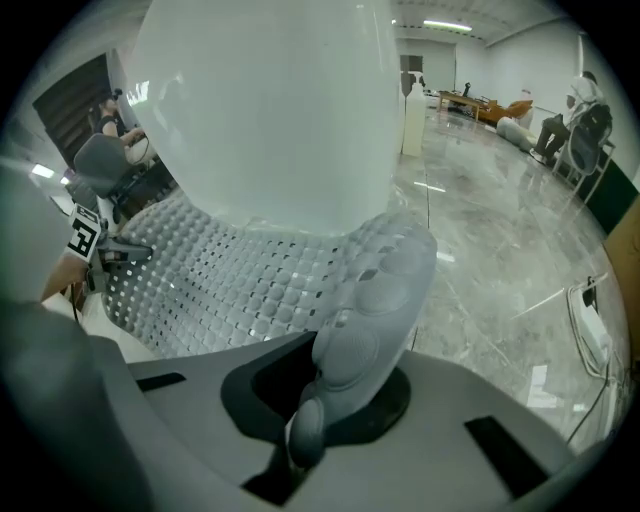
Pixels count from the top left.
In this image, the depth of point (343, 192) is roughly 0.204 metres.
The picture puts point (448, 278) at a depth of 0.189 metres.
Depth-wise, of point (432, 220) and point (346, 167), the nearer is point (346, 167).
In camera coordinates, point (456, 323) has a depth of 0.152 metres.
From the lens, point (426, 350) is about 0.146 metres away.
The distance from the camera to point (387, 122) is 0.136 metres.
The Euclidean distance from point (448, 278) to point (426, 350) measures 0.113 metres.
